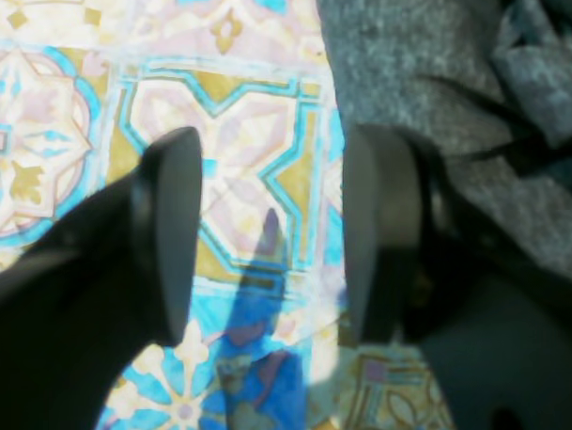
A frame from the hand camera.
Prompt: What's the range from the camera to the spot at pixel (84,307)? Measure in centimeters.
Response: 7.7 cm or so.

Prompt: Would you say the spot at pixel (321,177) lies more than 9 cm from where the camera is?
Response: yes

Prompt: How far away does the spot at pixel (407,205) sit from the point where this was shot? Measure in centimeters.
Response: 8.5 cm from the camera.

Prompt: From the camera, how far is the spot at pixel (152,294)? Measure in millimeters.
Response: 90 mm, roughly.

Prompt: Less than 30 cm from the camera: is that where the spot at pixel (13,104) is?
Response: yes

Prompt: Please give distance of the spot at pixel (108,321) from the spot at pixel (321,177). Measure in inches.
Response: Around 4.9 in.

